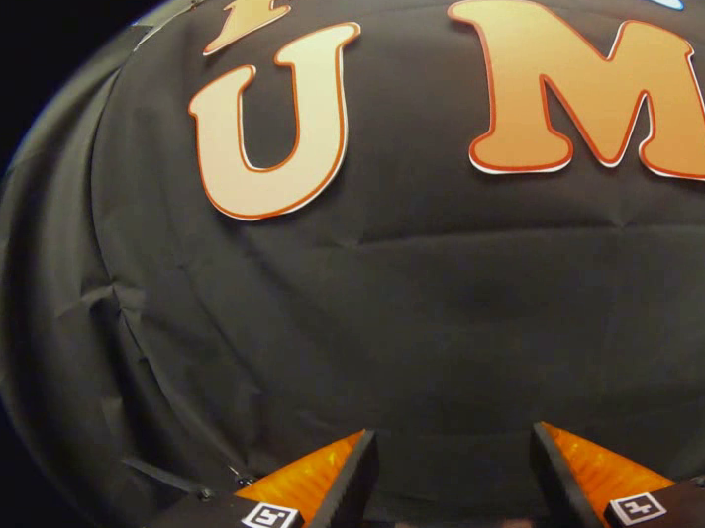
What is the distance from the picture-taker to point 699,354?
0.25 meters

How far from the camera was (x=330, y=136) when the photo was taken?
392 millimetres

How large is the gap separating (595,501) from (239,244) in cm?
53.8

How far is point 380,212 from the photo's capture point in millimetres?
395

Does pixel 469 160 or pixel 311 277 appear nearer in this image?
pixel 469 160

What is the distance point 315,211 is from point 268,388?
0.42 m

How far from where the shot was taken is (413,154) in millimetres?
359

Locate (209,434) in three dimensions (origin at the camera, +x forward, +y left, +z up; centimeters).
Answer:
(61.1, 39.5, -43.8)

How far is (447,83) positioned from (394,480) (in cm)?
83.4

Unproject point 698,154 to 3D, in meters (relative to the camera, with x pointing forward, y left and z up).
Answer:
(0.193, -0.406, 0.193)

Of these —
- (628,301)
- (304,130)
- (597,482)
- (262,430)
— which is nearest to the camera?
(597,482)

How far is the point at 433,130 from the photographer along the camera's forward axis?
34.1cm

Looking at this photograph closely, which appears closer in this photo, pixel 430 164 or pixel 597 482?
pixel 597 482

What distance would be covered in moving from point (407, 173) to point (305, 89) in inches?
8.59

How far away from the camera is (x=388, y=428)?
1.662 ft

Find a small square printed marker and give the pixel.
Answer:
(271, 516)

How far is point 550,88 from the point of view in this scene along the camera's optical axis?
266 mm

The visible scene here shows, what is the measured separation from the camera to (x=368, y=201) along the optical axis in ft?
1.30
